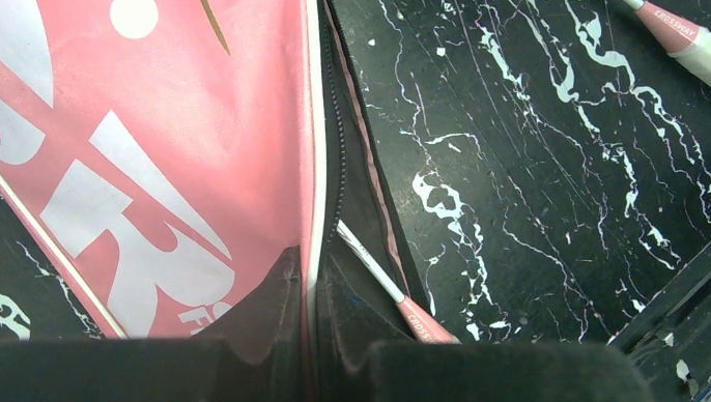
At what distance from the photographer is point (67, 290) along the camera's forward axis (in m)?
0.243

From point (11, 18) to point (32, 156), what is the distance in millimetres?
73

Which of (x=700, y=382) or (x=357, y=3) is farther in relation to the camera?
(x=700, y=382)

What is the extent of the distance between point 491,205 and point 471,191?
1.9cm

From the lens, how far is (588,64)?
1.127 ft

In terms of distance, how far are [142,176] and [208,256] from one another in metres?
0.058

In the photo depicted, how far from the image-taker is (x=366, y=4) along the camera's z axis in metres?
0.291

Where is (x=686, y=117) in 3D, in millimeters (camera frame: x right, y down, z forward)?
(258, -65, 373)

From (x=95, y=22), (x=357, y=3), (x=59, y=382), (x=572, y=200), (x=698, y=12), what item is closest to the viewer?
(x=59, y=382)

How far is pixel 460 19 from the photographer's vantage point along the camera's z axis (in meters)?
0.311

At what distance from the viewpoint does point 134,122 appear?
0.236 m

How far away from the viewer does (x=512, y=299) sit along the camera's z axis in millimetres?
333

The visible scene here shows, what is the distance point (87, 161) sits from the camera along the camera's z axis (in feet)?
0.773

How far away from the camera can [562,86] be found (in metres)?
0.338

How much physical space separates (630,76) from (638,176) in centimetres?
7.6

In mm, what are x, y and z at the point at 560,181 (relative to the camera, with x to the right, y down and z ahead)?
(148, -14, 341)

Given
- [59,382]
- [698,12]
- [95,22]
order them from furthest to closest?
[698,12], [95,22], [59,382]

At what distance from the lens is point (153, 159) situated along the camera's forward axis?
24.0 centimetres

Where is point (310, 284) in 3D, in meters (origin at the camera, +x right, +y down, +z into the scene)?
(-0.011, 0.021, 0.112)

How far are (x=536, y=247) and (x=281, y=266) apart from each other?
26.3 cm

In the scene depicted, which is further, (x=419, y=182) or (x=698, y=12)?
(x=698, y=12)

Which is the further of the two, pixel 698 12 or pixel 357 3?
pixel 698 12

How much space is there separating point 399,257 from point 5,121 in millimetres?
245
